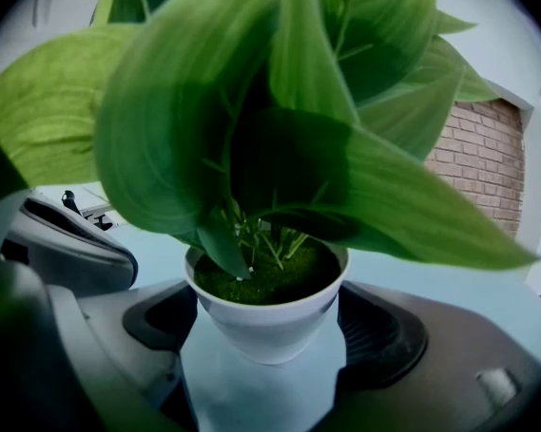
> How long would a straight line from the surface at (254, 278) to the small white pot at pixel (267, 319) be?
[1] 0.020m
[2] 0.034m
2
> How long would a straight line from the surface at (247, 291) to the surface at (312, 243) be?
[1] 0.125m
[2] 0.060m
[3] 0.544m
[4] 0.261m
2
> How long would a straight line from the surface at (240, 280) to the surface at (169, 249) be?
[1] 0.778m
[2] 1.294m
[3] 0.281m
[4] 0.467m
3
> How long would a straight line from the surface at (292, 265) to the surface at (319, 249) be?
0.025m
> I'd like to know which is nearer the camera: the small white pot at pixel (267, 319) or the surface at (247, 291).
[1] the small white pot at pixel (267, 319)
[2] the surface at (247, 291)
1
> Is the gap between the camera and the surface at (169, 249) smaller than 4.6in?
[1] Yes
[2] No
2
